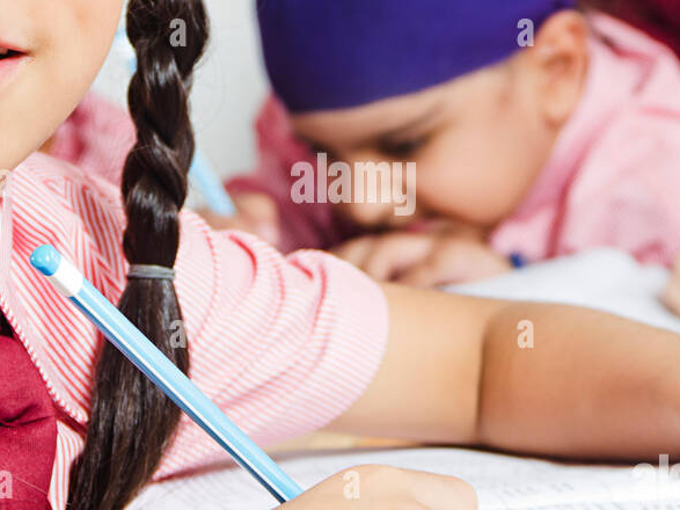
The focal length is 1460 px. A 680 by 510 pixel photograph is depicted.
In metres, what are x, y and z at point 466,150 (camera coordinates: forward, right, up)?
(1.24, 0.11, 0.09)

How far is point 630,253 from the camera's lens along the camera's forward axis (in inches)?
50.0

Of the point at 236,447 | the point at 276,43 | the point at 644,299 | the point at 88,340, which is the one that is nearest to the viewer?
the point at 236,447

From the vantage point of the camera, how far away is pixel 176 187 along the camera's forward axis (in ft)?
2.30

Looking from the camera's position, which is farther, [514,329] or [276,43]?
[276,43]

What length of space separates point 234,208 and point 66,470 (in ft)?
1.81

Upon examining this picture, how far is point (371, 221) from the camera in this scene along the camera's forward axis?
1.24m

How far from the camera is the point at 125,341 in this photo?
556 millimetres

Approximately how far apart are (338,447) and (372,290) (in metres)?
0.09

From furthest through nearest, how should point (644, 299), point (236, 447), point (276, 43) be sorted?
point (276, 43) → point (644, 299) → point (236, 447)

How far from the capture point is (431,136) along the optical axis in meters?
1.22

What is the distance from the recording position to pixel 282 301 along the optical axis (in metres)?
0.75

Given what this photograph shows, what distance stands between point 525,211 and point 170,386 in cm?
78

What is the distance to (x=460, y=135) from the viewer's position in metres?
1.23

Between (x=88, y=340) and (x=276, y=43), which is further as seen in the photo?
(x=276, y=43)

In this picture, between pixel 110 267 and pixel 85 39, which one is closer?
pixel 85 39

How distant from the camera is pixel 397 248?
118 cm

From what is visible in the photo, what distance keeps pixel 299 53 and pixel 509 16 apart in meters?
0.18

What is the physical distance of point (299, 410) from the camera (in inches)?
29.3

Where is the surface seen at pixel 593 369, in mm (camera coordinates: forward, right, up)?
(724, 126, -57)

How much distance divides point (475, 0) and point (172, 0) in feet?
1.67

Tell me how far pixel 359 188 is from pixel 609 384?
553 mm

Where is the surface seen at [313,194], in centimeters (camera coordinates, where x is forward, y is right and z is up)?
(133, -2, 6)
